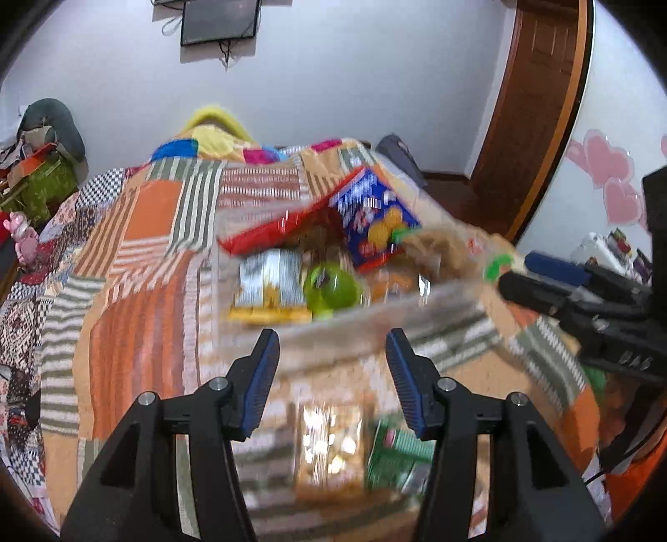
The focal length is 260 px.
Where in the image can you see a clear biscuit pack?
(329, 445)

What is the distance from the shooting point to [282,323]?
0.196m

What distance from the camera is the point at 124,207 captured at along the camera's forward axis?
1.388ft

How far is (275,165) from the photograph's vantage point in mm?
586

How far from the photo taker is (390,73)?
1.246 m

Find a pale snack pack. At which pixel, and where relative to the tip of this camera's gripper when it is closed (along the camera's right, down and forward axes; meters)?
[272,287], offset (-0.048, -0.021, 0.066)

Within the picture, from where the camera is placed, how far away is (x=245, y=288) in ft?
0.645

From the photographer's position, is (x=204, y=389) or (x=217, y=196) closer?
(x=204, y=389)

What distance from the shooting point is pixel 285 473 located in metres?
0.144

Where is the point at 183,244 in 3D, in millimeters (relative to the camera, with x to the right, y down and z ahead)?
(-269, -46, 402)

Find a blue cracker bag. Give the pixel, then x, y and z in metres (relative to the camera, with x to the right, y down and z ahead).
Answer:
[374,216], at (0.039, -0.051, 0.240)

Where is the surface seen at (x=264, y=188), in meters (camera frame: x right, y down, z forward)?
(-0.147, -0.174, 0.516)

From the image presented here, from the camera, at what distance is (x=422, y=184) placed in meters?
1.522

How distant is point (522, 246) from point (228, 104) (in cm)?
176.9

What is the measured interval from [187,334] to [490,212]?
2192mm

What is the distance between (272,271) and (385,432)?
6.10 inches

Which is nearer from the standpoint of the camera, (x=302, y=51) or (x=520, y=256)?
(x=520, y=256)

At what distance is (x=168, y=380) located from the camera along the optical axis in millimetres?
191

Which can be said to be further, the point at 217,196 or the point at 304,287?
the point at 217,196

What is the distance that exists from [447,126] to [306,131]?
113.0cm

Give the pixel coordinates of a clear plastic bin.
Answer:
[367, 320]

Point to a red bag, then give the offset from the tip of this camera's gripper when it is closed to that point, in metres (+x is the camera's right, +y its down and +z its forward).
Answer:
(272, 231), offset (-0.052, -0.067, 0.081)

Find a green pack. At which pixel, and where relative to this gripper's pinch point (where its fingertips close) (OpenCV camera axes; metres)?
(400, 454), offset (0.047, 0.095, 0.011)
